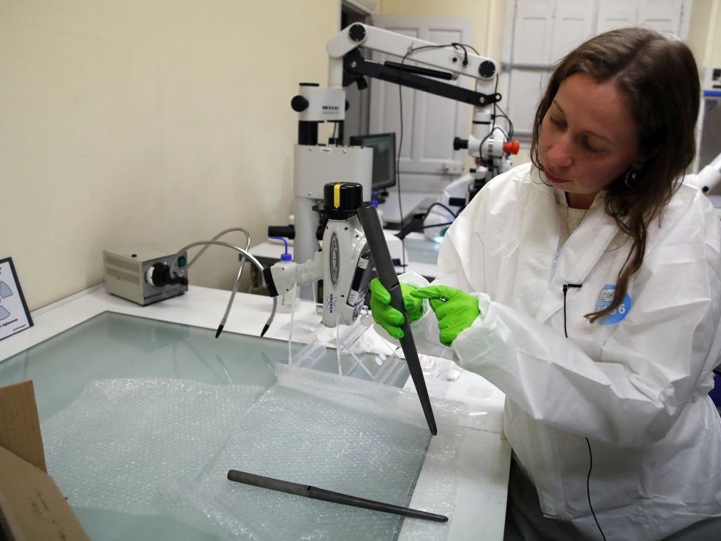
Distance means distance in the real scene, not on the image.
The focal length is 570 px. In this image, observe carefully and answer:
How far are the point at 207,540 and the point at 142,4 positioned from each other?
4.93 feet

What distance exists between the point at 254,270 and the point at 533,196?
149 centimetres

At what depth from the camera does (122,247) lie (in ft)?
5.26

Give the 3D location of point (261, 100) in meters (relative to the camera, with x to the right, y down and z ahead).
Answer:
(-0.42, -0.72, 2.41)

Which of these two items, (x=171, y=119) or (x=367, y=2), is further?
(x=367, y=2)

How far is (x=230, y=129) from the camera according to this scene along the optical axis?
86.5 inches

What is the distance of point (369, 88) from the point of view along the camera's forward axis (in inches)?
168

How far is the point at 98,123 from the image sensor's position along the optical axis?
1.55 meters

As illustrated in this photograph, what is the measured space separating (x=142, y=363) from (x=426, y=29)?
363cm

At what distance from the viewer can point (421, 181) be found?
14.7 feet

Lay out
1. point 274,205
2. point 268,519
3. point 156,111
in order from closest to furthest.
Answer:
point 268,519 < point 156,111 < point 274,205

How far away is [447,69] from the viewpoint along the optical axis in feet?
6.04

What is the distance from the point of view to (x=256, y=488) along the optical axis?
2.75 ft

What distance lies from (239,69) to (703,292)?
188 centimetres

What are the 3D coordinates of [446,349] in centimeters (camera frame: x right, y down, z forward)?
(16, 14, 102)

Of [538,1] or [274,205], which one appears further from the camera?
[538,1]

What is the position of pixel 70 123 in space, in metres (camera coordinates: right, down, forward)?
(-0.74, -0.38, 1.45)

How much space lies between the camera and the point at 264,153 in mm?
2486

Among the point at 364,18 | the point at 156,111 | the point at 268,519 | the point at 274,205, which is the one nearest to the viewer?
the point at 268,519

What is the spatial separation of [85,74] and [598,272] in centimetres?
133

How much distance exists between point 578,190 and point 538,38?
4.27m

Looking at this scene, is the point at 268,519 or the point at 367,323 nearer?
the point at 268,519

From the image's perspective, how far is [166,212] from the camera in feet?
6.18
